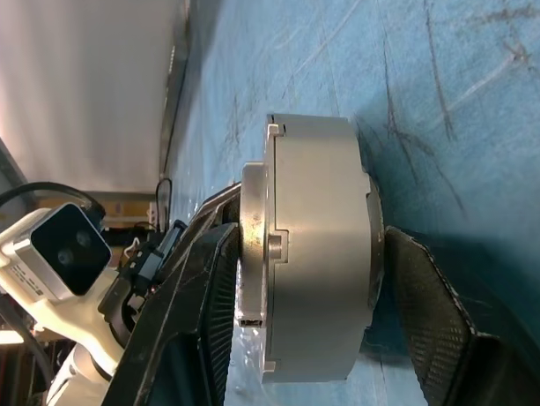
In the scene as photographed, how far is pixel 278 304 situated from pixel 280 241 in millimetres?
17

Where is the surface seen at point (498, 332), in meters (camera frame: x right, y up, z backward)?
(0.040, -0.023, -0.060)

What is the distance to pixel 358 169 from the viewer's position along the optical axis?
0.331 feet

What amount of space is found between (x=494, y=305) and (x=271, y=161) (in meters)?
0.062

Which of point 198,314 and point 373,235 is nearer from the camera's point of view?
point 198,314

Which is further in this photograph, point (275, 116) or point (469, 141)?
point (275, 116)

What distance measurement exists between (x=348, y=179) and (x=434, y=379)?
0.052m

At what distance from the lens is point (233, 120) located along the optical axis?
1.066ft

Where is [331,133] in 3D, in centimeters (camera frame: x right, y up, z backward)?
(2.0, 2.2, -11.1)

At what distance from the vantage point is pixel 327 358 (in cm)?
10.1

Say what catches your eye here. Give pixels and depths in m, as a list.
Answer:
- lid (255, 253): 0.099 m
- motor housing (313, 253): 0.088 m

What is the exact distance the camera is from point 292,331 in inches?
3.76

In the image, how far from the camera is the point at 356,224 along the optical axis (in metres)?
0.091

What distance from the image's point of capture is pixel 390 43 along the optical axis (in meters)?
0.121

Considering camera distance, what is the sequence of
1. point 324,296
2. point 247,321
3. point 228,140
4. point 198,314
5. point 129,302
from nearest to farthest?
point 198,314 < point 324,296 < point 247,321 < point 129,302 < point 228,140

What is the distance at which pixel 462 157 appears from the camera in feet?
0.304

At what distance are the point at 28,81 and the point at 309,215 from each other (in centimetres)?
89.8

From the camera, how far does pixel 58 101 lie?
81.8cm
